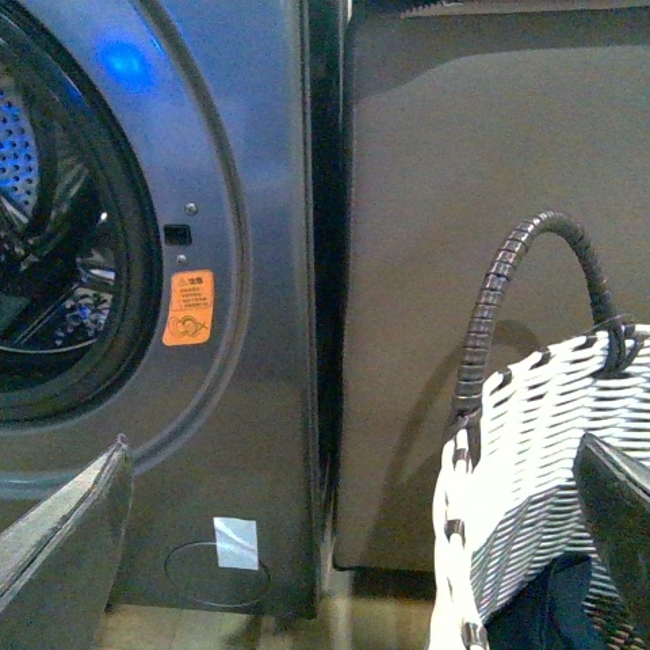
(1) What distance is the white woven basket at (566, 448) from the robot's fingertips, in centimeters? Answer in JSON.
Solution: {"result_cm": 31.0}
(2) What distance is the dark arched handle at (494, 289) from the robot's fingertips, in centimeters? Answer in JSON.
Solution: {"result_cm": 16.5}
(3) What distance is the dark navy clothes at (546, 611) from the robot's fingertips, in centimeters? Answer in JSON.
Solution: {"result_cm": 41.3}
